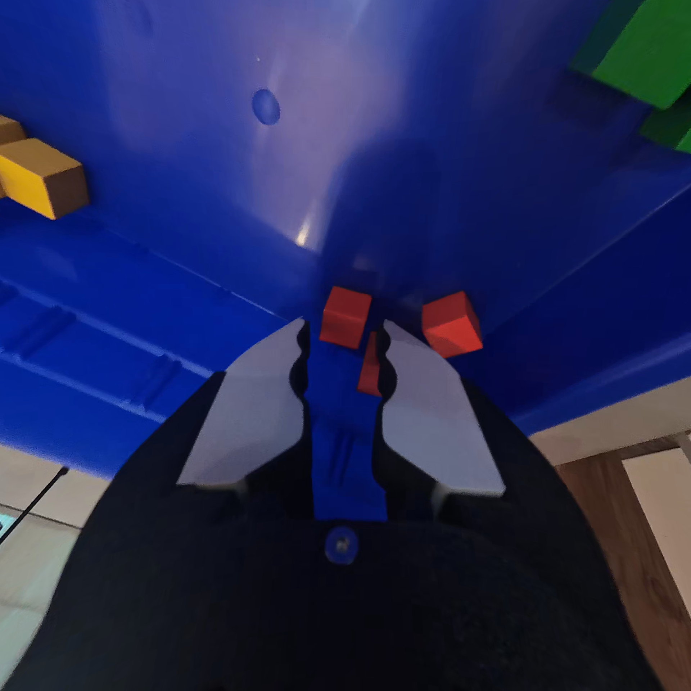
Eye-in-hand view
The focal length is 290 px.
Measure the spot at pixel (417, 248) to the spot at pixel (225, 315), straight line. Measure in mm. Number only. 104
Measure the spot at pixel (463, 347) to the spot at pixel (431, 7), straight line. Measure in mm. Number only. 110
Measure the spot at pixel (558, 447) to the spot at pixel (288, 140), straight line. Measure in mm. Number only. 252
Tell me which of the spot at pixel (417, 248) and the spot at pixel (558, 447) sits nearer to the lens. spot at pixel (417, 248)
